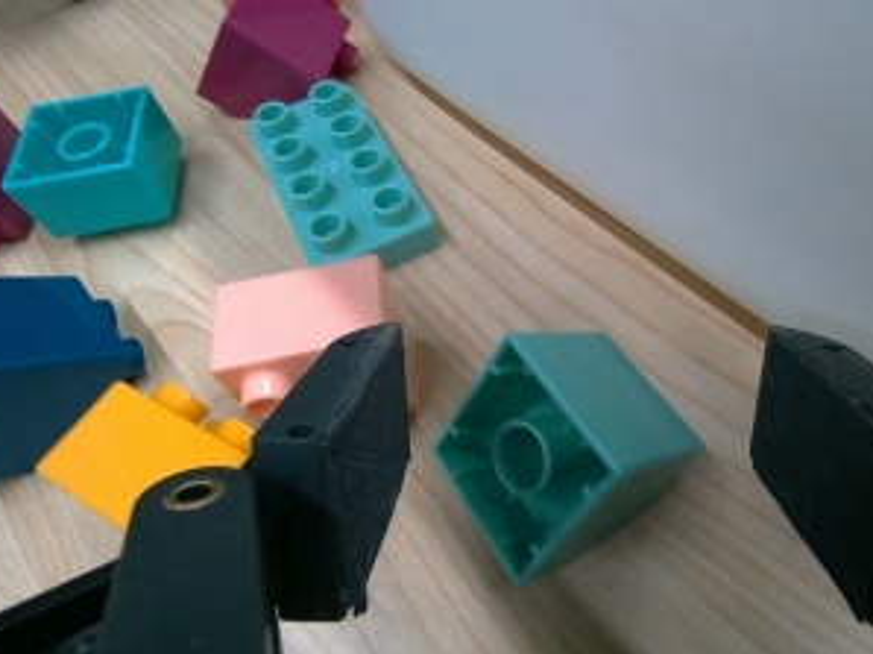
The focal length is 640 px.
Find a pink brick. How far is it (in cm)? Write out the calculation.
Pixel: (300, 332)
Endpoints: (216, 373), (357, 259)
Size in pixels = sqrt((357 - 216)^2 + (373 - 259)^2) = 181 px
Physical size: about 3.2 cm
Distance = focal length * physical size / size in pixels = 640 * 3.2 / 181 = 11.3 cm
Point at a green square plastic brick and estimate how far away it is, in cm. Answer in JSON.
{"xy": [561, 447], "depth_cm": 11.0}
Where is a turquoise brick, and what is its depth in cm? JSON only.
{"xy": [92, 156], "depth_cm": 16.0}
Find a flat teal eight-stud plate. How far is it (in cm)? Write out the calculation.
Pixel: (341, 171)
Endpoints: (285, 208), (393, 155)
Size in pixels = sqrt((393 - 285)^2 + (208 - 155)^2) = 120 px
Physical size: about 3.0 cm
Distance = focal length * physical size / size in pixels = 640 * 3.0 / 120 = 16.0 cm
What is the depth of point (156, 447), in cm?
10.3
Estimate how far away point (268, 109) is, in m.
0.176
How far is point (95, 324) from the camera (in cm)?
14.0
